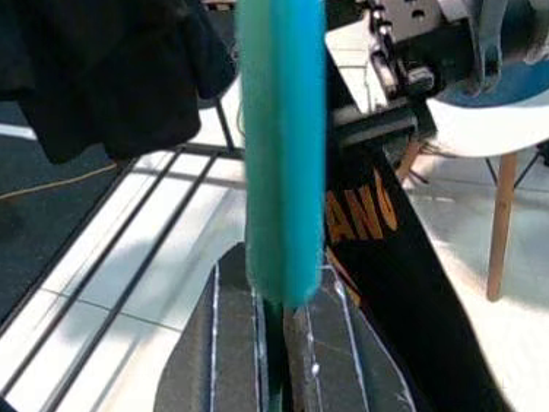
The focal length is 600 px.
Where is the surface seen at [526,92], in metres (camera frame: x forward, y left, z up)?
(0.939, -0.388, 0.177)

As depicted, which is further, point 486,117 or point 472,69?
point 486,117

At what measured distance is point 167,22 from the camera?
82.8 centimetres

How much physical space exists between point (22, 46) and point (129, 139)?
0.227 meters

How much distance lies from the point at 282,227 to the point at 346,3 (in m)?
0.238

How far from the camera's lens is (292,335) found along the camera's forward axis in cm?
7.6

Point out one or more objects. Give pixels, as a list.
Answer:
- teal bar (278, 76)

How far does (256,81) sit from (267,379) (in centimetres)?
3.6

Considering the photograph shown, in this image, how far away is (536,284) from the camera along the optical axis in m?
1.101

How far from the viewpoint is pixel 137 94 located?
2.935 ft

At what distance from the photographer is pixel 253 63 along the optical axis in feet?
0.217

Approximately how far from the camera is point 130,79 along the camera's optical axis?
0.874m

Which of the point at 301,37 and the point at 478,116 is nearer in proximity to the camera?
the point at 301,37

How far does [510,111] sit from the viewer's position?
936 millimetres

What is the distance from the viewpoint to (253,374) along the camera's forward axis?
7.4 cm

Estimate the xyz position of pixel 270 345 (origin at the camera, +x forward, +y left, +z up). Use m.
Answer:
(0.079, 0.001, -0.018)

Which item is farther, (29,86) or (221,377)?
(29,86)

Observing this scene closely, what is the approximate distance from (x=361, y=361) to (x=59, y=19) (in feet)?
2.642
